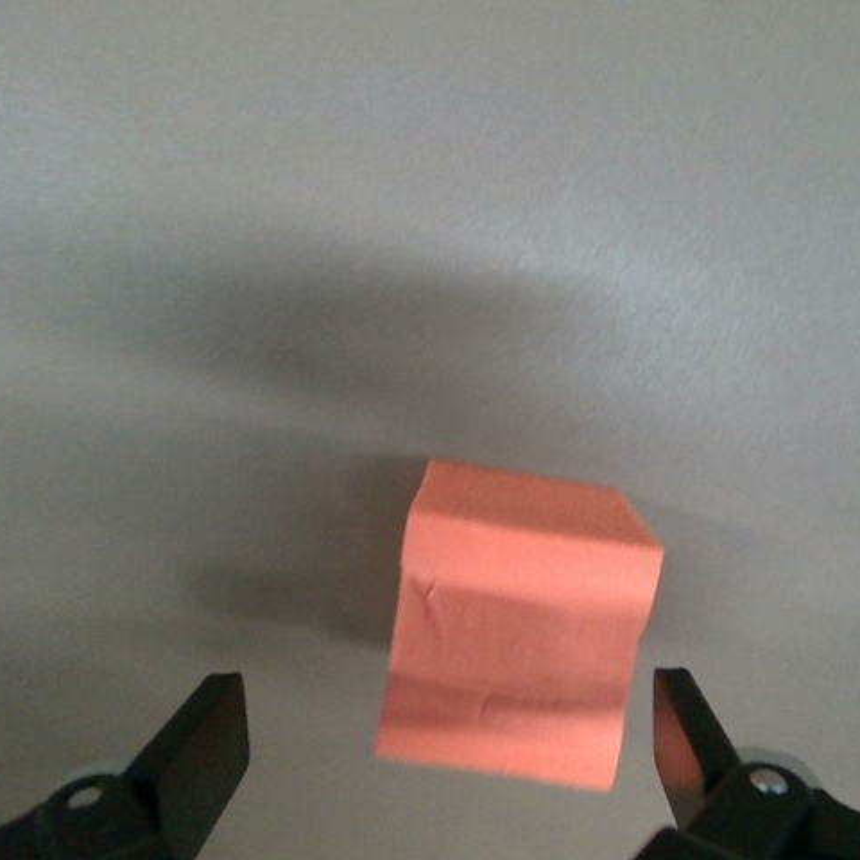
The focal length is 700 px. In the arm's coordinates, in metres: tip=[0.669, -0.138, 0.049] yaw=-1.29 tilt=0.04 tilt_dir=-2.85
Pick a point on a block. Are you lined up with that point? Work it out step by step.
Block: pixel (520, 627)
Spot straight below the gripper: (451, 685)
Offset right in the picture ≈ 0.016 m
Offset up in the picture ≈ 0.016 m
Picture right, in the arm's axes = (cos(yaw), sin(yaw)) = (cos(-1.29), sin(-1.29)) = (0.277, -0.961)
Picture up, in the arm's axes = (-sin(yaw), cos(yaw)) = (0.961, 0.277)
Move = offset right * picture right + offset up * picture up = 0.016 * (0.277, -0.961) + 0.016 * (0.961, 0.277) = (0.020, -0.011) m
Goal = tip + move = (0.669, -0.138) + (0.020, -0.011) = (0.689, -0.149) m
Length of the move = sqrt(0.020^2 + (-0.011)^2) = 0.023 m
Lined up (within 0.02 m)? 0.023 >= 0.02, so no
